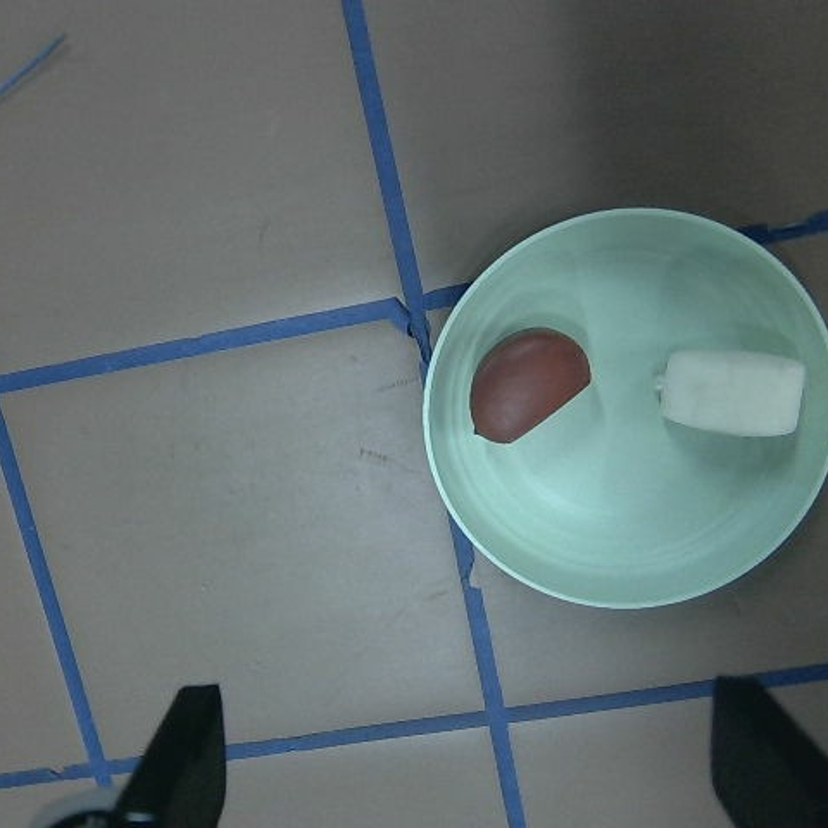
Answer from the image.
What's the forward offset of the green plate near (614, 508) from the fingertips along the tool axis? Tell me briefly.
Around 26.2 cm to go.
You're trying to reach the green plate near (614, 508). Move left or right? Tell me briefly.
Confirmed: right.
